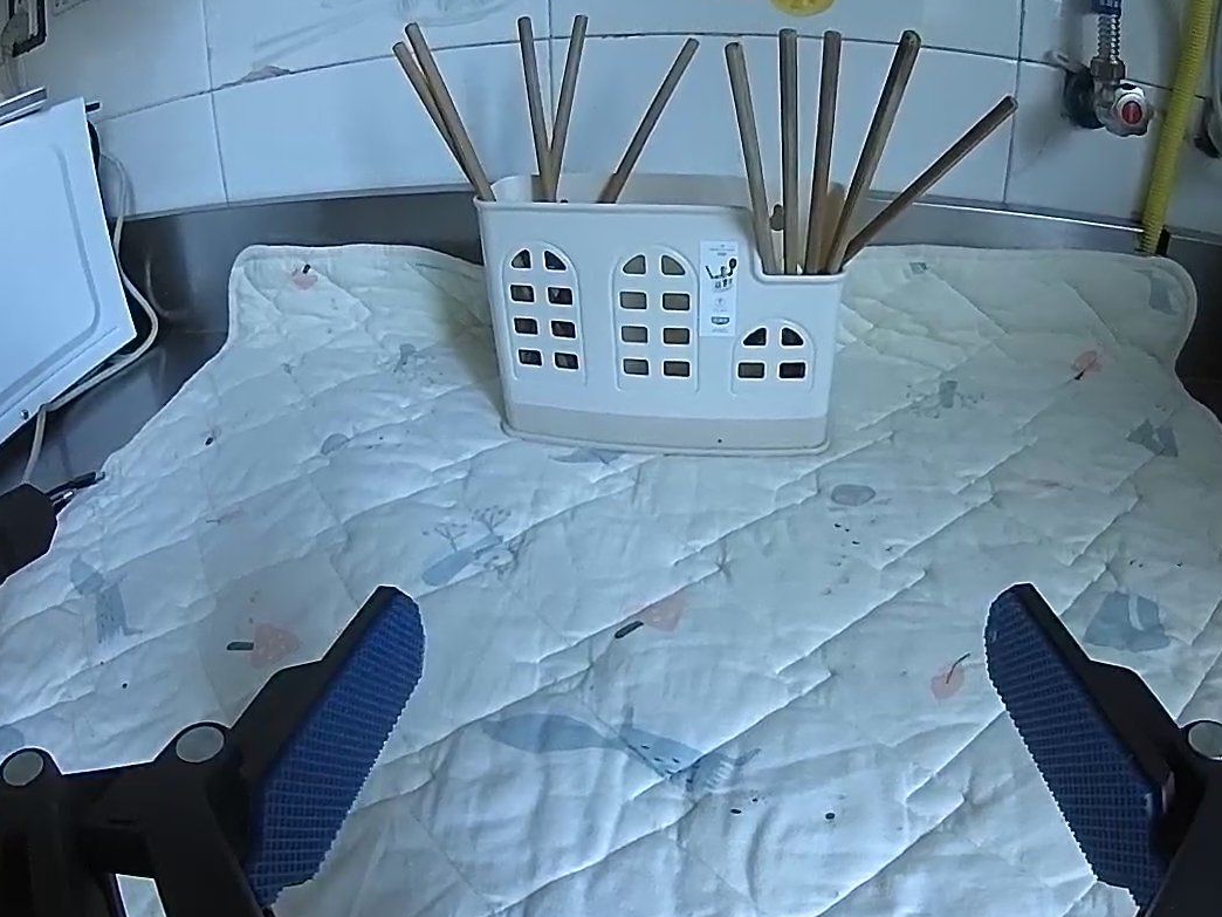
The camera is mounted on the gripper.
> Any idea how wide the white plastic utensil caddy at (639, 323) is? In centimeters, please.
around 18.8cm
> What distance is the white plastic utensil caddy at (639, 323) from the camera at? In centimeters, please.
around 37.4cm
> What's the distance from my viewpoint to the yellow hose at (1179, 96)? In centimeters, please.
around 40.5cm
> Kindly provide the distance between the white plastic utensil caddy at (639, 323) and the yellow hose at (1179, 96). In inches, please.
around 16.5in
